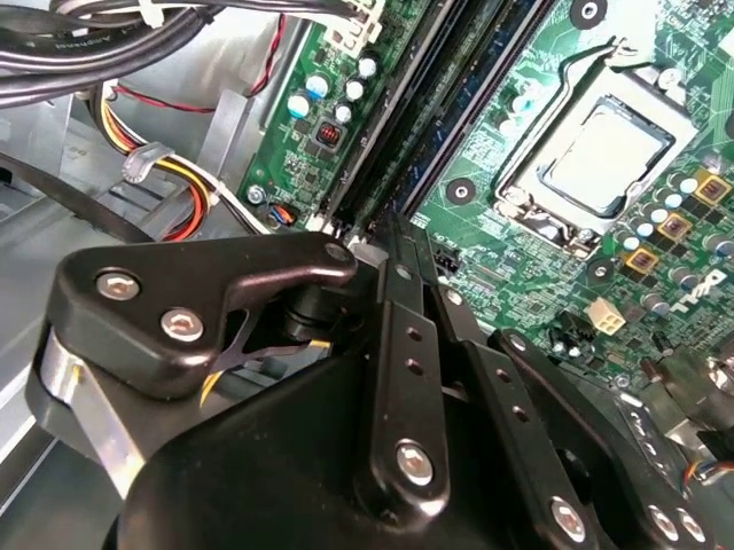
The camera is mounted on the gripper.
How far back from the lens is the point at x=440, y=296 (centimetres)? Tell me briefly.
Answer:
12.7 centimeters, roughly.
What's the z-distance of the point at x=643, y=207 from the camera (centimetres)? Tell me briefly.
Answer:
Maybe 18.2 centimeters.
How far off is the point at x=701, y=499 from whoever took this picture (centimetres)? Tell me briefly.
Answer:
The depth is 19.8 centimeters.
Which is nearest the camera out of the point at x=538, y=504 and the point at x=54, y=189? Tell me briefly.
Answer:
The point at x=538, y=504 is in front.
